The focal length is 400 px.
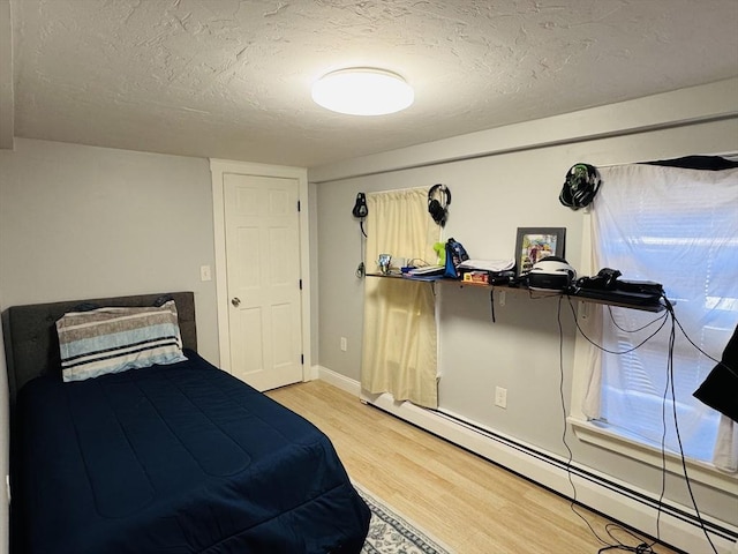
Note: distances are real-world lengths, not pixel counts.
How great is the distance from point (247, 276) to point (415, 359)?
5.56 ft

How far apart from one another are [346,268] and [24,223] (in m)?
2.37

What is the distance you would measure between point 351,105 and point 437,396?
220 cm

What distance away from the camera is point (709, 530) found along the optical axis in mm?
1848

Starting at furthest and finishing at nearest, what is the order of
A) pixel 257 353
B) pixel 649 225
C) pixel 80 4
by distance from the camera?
pixel 257 353 → pixel 649 225 → pixel 80 4

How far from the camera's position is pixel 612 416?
215cm

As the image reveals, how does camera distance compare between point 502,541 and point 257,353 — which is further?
point 257,353

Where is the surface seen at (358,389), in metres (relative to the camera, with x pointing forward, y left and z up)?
(3.77, 0.10, -1.06)

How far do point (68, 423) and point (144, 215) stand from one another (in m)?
1.68

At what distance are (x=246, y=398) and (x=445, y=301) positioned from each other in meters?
1.54

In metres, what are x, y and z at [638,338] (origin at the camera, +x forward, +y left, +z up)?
(2.04, -1.37, -0.31)

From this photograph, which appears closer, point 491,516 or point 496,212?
point 491,516

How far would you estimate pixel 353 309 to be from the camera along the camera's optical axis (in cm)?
378

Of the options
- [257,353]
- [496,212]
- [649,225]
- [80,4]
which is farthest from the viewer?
[257,353]

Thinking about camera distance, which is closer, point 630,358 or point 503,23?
point 503,23

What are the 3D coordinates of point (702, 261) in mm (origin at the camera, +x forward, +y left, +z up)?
(1811, -1509, 70)

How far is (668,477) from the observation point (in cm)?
197

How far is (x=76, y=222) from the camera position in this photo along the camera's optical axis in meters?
2.79

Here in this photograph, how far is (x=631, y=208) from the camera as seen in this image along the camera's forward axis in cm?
201

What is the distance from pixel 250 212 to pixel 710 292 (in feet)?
10.6

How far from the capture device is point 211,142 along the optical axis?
8.96 feet

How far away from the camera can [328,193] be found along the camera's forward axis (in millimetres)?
3920

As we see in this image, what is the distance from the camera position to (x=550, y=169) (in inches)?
91.4
